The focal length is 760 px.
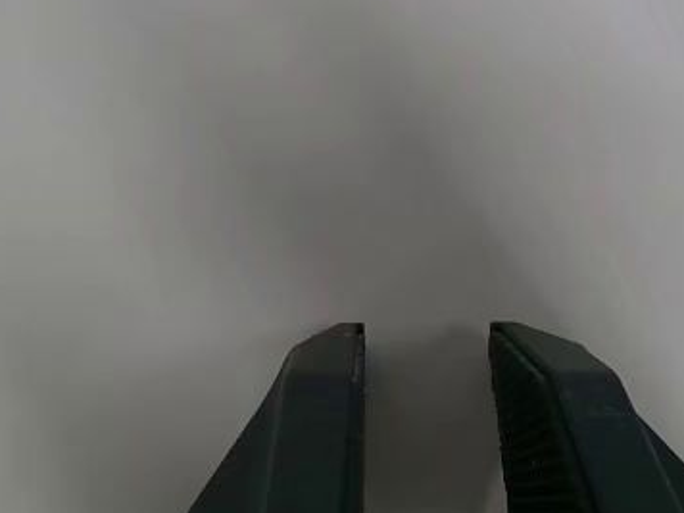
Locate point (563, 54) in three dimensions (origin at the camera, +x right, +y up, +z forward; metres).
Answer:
(0.034, 0.031, 0.116)

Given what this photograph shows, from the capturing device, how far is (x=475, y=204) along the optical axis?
0.355 ft

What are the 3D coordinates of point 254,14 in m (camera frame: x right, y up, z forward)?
(-0.013, 0.037, 0.117)

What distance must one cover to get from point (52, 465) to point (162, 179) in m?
0.041

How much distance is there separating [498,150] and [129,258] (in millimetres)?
54

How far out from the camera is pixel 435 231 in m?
0.107

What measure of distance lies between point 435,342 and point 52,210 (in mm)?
56

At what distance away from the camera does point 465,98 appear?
113 mm

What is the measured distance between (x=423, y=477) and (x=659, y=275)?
4.4 centimetres

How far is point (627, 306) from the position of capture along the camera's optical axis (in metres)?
0.103

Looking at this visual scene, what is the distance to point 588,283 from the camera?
4.11 inches

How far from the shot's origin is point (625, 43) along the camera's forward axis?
0.117 meters

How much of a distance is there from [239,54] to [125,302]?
41mm

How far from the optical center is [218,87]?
0.113m

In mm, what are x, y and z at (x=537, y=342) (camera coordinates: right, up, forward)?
(23, -10, 87)

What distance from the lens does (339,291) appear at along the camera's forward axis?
10.4cm

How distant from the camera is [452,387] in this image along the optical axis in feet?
0.326
